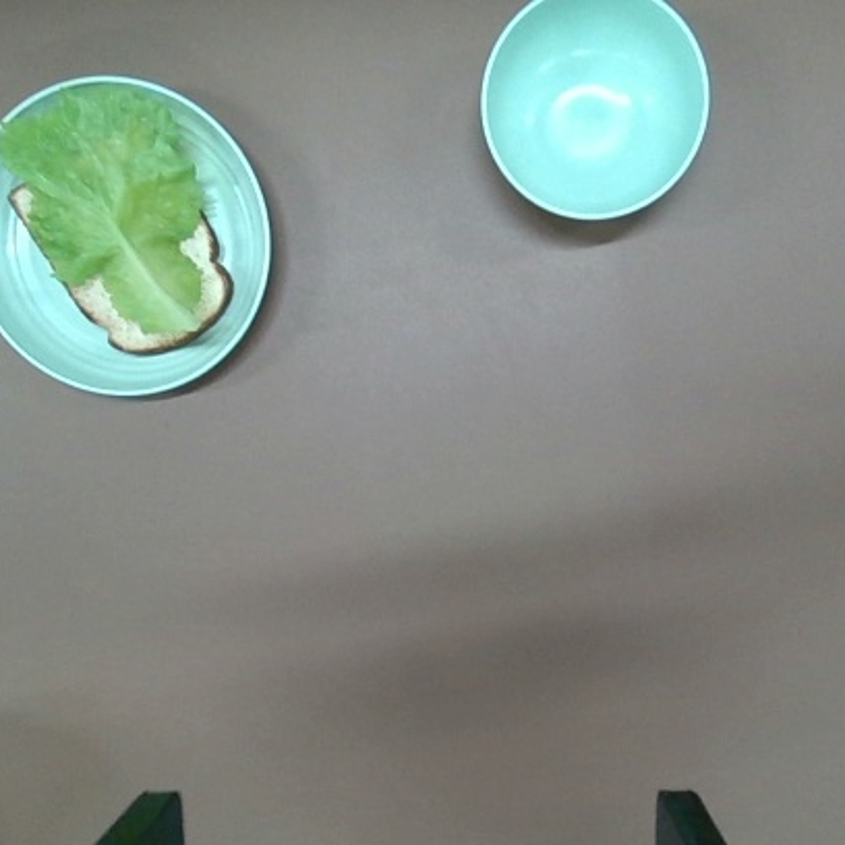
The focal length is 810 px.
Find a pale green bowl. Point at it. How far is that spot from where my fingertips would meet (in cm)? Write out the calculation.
Where the fingertips would meet: pixel (422, 809), depth ~ 16.4 cm
Pale green bowl: pixel (597, 83), depth ~ 50.8 cm
Ahead = object depth - fingertip depth = 50.8 - 16.4 = 34.4 cm
Right of the fingertips ~ 9.0 cm
Down from the fingertips ~ -33.1 cm
Straight-line distance = sqrt(ahead**2 + right**2 + down**2) = sqrt(34.4**2 + 9.0**2 + (-33.1)**2) = 48.6 cm
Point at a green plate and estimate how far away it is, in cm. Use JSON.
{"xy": [32, 309], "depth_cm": 53.5}
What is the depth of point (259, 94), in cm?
52.2
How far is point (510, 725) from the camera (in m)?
0.590
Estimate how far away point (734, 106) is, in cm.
52.0
